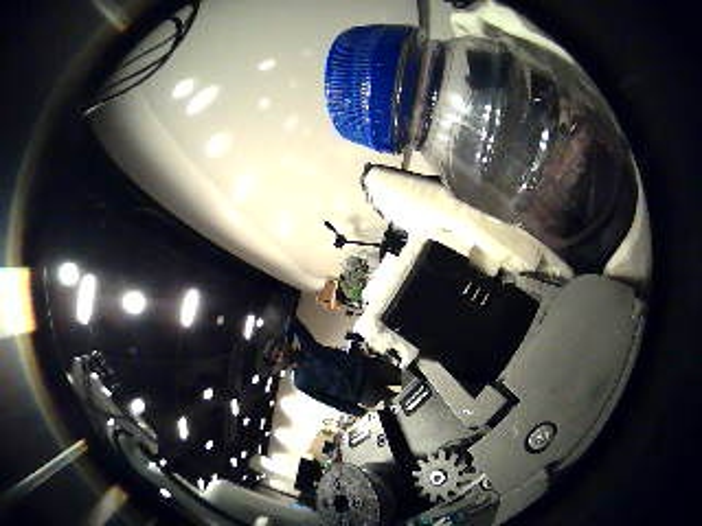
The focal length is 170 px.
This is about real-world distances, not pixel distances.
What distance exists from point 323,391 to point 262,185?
154.6 centimetres

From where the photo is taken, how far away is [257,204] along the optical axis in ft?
3.98

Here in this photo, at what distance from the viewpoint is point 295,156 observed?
0.71m

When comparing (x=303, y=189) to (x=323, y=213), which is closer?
(x=303, y=189)

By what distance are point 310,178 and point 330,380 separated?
1.38 meters

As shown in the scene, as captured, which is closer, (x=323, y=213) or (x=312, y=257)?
(x=323, y=213)

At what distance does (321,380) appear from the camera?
3.641ft

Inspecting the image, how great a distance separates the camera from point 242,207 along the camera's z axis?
4.211 feet

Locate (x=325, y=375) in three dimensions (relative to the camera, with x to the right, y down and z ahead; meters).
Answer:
(-0.189, 0.892, 1.123)

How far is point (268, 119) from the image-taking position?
0.52m

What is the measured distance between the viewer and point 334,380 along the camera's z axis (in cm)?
111.0

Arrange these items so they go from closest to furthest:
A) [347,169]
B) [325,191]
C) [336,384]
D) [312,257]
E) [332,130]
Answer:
[332,130]
[347,169]
[325,191]
[336,384]
[312,257]

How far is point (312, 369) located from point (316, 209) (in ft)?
3.92

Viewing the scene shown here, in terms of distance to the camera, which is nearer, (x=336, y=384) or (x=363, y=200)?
(x=363, y=200)

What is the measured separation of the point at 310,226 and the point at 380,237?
58.1cm

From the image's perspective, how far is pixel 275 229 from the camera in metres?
1.56

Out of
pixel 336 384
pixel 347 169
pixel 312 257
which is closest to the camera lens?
pixel 347 169

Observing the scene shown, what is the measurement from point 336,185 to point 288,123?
1.278ft

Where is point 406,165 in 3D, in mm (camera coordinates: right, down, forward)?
(236, -394, 636)

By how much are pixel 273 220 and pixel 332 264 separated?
39.51 inches

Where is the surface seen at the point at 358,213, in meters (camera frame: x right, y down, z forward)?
(0.051, -0.288, 1.050)

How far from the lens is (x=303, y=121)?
0.52 m

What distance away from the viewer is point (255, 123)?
0.54 m
